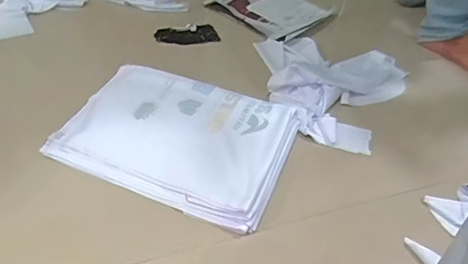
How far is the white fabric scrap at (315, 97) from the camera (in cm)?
94.9
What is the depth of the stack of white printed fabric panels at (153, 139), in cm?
80.7
